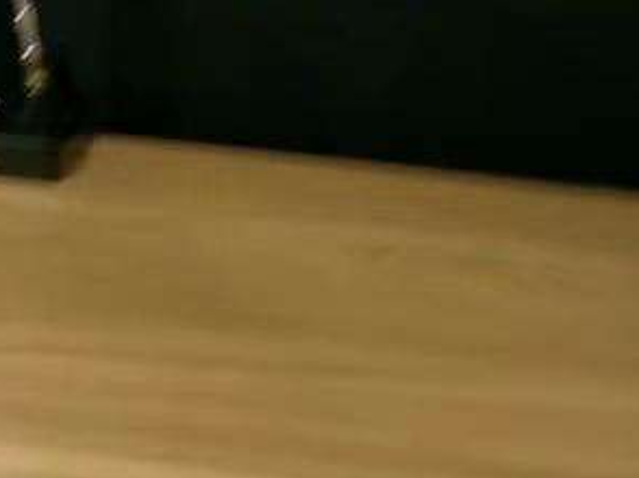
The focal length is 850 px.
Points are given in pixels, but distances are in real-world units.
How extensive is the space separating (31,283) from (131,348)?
74 mm

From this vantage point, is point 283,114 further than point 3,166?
Yes

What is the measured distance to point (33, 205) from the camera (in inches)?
20.05

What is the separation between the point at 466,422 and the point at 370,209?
0.15 metres

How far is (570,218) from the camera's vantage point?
1.815 ft

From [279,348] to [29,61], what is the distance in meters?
0.24

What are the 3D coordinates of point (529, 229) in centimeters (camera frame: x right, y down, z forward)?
(12.8, -0.5, 54.2)

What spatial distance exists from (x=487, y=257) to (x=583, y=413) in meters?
0.11

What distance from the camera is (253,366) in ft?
1.48

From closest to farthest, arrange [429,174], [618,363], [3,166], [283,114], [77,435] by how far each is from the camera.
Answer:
1. [77,435]
2. [618,363]
3. [3,166]
4. [429,174]
5. [283,114]

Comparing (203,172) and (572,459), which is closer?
(572,459)

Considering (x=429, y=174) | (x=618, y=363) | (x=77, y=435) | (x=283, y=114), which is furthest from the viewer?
(x=283, y=114)

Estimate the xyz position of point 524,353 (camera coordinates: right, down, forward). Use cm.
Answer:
(11.2, 6.4, 48.0)

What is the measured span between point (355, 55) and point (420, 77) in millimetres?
49

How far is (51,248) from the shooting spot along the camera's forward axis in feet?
1.60

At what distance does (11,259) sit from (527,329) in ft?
0.98

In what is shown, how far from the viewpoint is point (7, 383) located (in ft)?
1.40

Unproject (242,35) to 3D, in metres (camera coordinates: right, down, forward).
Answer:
(-0.056, -0.145, 0.608)

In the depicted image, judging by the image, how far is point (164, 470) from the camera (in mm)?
405

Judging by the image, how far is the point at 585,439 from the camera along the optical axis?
44.8 cm

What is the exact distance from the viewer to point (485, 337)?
48.3 centimetres

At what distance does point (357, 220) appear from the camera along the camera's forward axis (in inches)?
20.91

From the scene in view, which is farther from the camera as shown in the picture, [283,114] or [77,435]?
[283,114]
